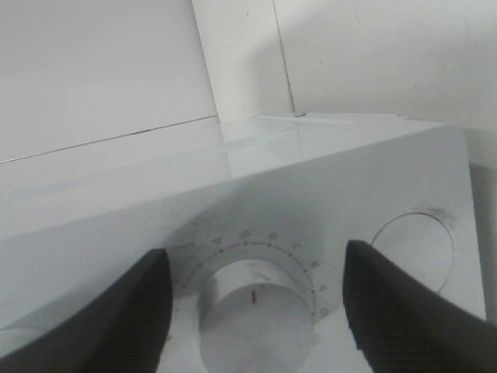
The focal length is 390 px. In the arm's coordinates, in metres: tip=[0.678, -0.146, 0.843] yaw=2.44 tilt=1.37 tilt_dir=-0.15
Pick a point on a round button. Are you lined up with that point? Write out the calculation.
Round button: at (411, 249)
Going straight down, the gripper lands at: (248, 272)
Error right in the picture: about 0.000 m
Error up in the picture: about -0.013 m (measured parallel to the ground, though from here the point appears above the landing spot)
Picture right, in the arm's axes = (cos(yaw), sin(yaw)) = (cos(2.44), sin(2.44)) = (-0.764, 0.645)
Picture up, in the arm's axes = (-sin(yaw), cos(yaw)) = (-0.645, -0.764)
Move = error right * picture right + error up * picture up = 0.000 * (-0.764, 0.645) + (-0.013) * (-0.645, -0.764) = (0.008, 0.010) m
Goal = tip + move = (0.678, -0.146) + (0.008, 0.010) = (0.686, -0.136) m
Length of the move = sqrt(0.008^2 + 0.010^2) = 0.013 m
Lined up (within 0.02 m)? 0.013 < 0.02, so yes
